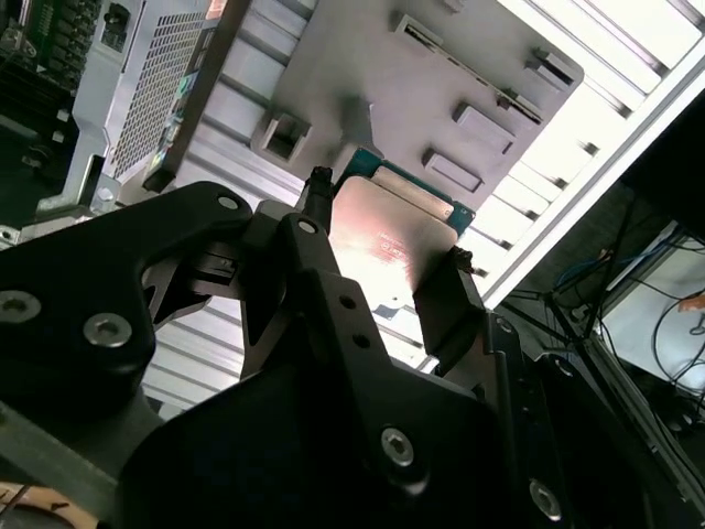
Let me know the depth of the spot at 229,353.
21.1 in.

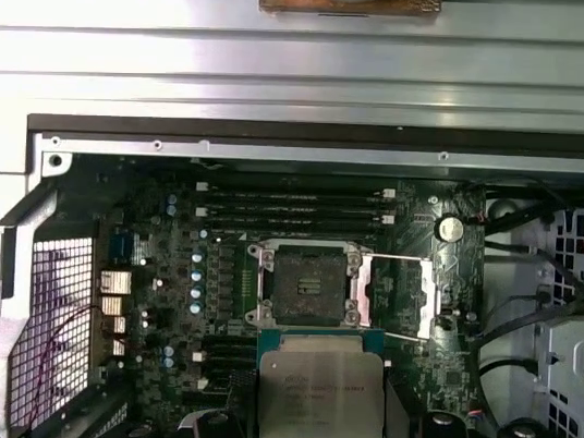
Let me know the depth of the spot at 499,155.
8.1 in.

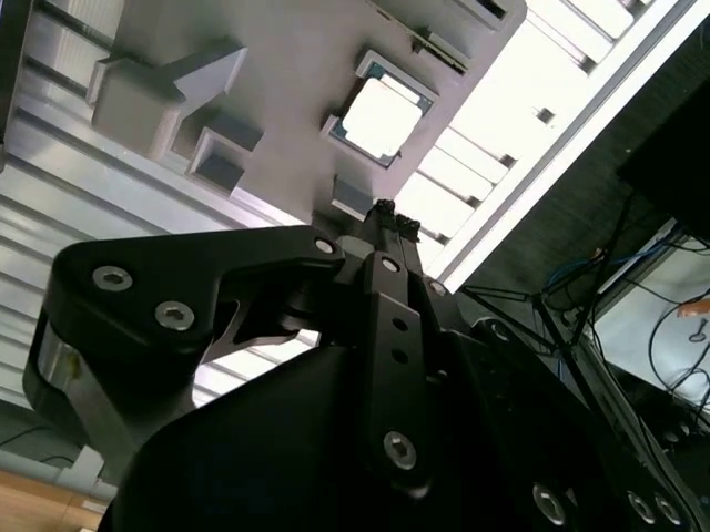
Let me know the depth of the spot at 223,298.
3.7 in.

